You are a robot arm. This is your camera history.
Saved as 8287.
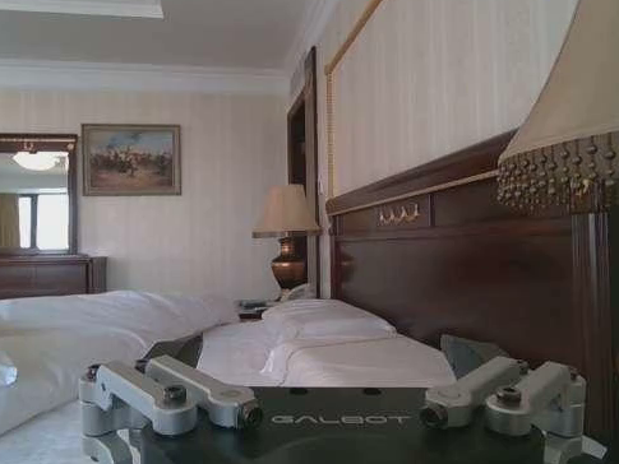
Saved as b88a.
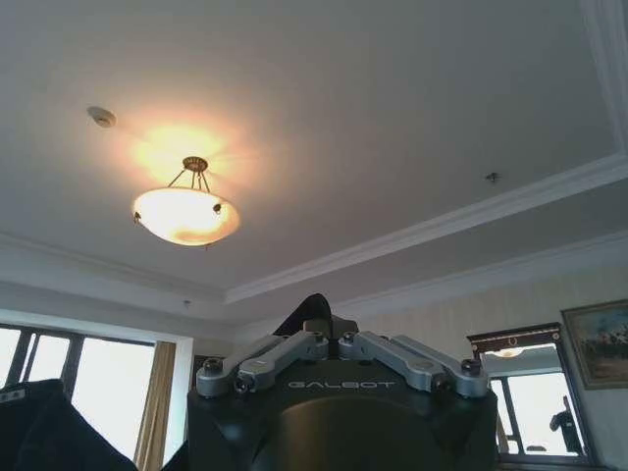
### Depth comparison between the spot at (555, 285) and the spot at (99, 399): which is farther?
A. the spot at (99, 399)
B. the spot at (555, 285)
A. the spot at (99, 399)

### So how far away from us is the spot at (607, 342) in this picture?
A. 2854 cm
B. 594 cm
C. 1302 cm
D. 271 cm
D. 271 cm

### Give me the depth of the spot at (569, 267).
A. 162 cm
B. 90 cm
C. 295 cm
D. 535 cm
C. 295 cm

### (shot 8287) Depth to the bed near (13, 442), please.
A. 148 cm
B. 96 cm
B. 96 cm

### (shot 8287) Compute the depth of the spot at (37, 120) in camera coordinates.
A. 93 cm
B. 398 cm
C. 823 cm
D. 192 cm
B. 398 cm

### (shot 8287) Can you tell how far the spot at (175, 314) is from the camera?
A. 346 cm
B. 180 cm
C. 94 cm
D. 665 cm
B. 180 cm

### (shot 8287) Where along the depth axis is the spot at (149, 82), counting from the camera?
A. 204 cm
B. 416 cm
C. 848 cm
B. 416 cm

